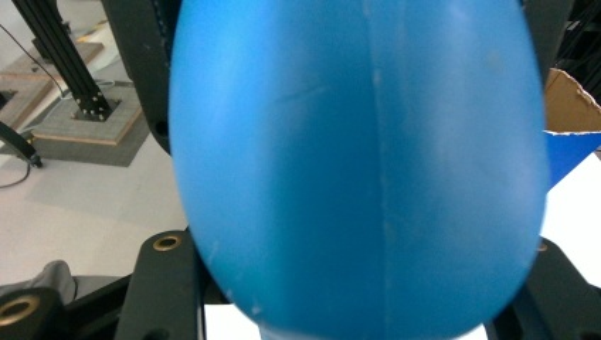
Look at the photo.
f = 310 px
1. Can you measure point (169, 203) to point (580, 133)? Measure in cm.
118.8 cm.
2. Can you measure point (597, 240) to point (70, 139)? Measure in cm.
171.8 cm.
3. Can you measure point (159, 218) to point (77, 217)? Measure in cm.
30.6 cm.
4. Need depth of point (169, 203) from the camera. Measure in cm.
117.9 cm.
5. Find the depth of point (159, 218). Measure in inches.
44.8 in.
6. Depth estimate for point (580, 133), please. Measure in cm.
27.1 cm.
